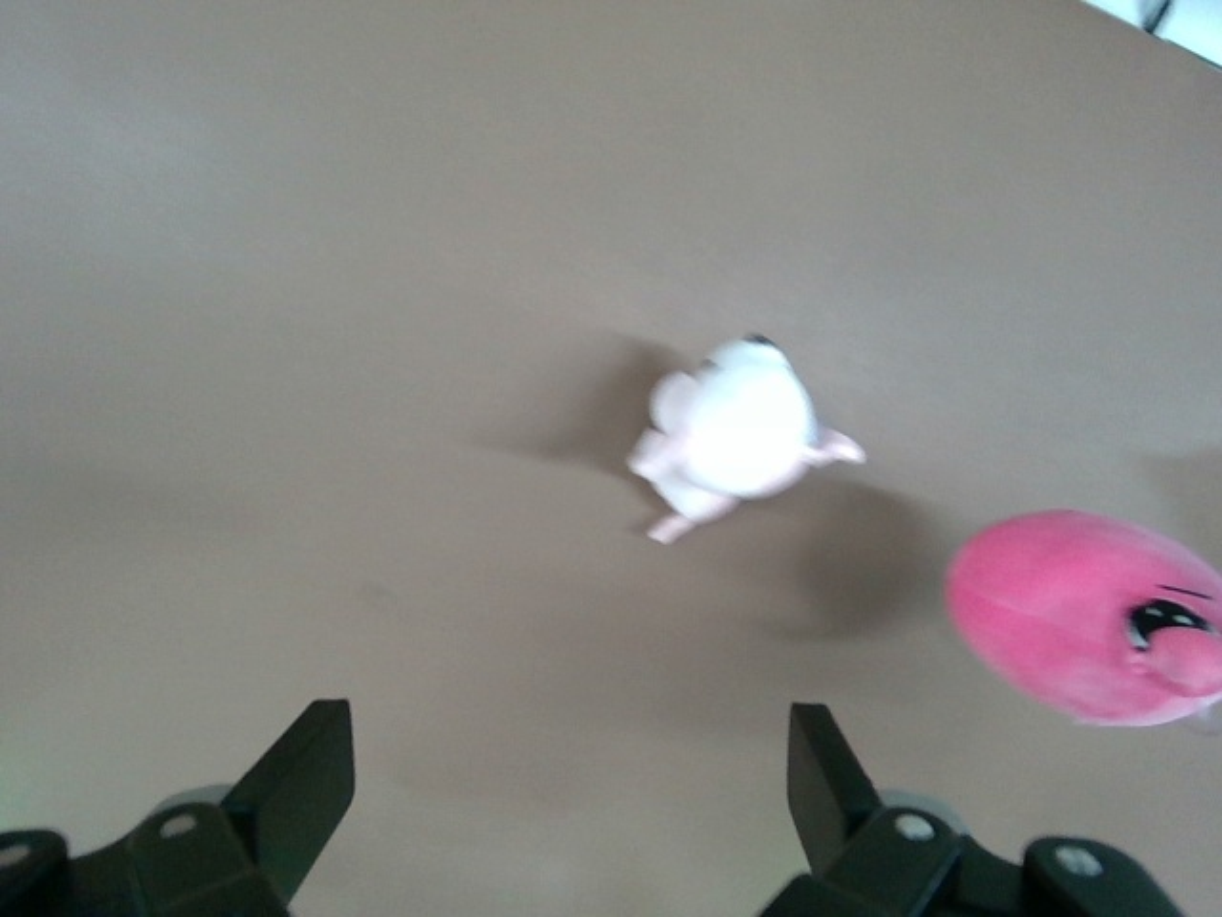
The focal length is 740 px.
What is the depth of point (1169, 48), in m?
0.691
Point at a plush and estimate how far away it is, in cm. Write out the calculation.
Position in the image: (736, 434)
Endpoints: (632, 470), (809, 396)
Apparent span = √((809 - 632)² + (470 - 396)²) = 192 px
Actual span ≈ 13.6 cm
Depth = focal length × actual span / apparent span = 740 × 13.6 / 192 = 52.4 cm
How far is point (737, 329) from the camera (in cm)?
65.1
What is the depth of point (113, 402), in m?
0.559
